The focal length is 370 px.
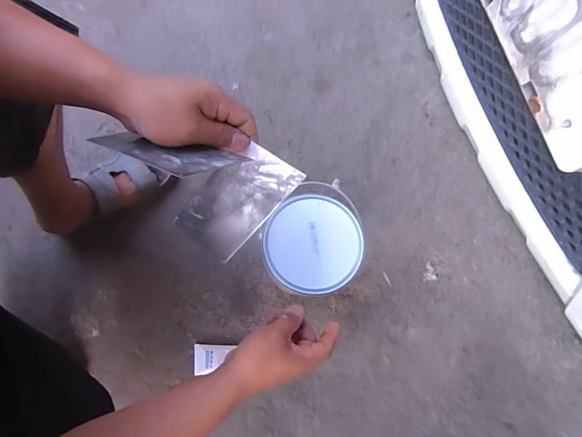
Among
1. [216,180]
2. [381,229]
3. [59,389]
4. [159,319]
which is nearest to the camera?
[216,180]

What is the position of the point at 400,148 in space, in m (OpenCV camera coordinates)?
(0.229, -0.146, 0.794)

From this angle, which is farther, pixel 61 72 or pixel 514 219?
pixel 514 219

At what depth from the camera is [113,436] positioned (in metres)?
0.332

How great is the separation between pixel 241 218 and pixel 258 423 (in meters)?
0.483

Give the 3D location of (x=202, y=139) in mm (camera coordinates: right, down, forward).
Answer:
(-79, -70, 321)

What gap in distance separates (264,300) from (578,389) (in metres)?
0.605

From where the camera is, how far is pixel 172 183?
2.361ft

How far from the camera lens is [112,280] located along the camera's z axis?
2.330ft

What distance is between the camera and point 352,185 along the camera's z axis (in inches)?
30.28

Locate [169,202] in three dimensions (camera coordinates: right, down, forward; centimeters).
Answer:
(-24.3, -3.2, 71.9)

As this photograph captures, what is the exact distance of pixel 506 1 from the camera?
0.597 meters

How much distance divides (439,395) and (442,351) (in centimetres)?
8.0

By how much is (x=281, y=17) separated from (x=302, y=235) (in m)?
0.558

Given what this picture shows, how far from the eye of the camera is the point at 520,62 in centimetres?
59.1

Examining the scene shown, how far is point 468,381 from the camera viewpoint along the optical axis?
2.352 feet

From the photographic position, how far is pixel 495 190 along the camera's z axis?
0.749 meters

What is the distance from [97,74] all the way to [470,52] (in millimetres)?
685

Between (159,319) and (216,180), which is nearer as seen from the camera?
(216,180)

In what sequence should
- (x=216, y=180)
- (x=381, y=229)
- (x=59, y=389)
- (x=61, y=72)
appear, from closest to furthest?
(x=61, y=72) → (x=216, y=180) → (x=59, y=389) → (x=381, y=229)

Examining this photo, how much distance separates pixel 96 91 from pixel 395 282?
61.7 centimetres

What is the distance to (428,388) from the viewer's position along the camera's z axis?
70.3 centimetres

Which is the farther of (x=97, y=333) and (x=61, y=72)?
(x=97, y=333)
